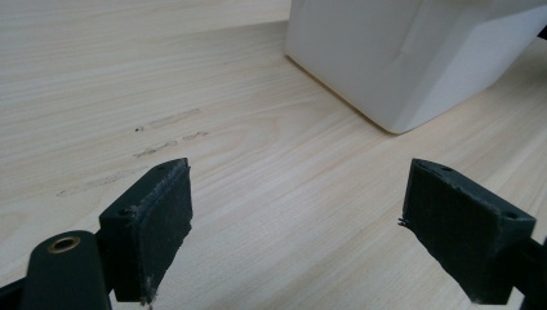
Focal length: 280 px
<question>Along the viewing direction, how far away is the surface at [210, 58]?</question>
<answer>About 29 cm</answer>
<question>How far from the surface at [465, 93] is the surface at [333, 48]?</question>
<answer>About 15 cm</answer>
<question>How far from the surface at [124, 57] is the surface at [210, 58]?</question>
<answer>About 8 cm</answer>
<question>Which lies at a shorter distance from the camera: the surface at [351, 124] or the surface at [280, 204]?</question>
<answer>The surface at [280, 204]</answer>
